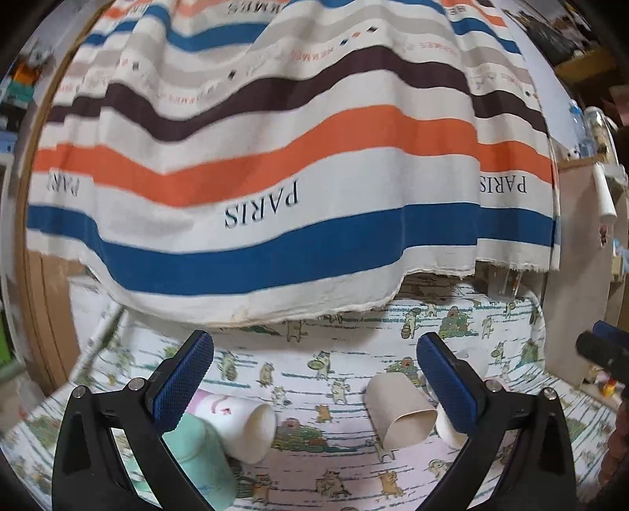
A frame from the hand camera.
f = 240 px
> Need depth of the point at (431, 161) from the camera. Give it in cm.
That's 32.1 cm.
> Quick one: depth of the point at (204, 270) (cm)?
Its depth is about 30.9 cm.
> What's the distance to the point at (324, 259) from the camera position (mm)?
266 mm or so.
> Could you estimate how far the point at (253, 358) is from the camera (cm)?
I'd say 36.9 cm.
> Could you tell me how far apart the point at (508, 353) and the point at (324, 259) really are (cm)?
Around 49.5 cm, point to point.
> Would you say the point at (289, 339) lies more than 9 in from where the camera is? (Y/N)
Y
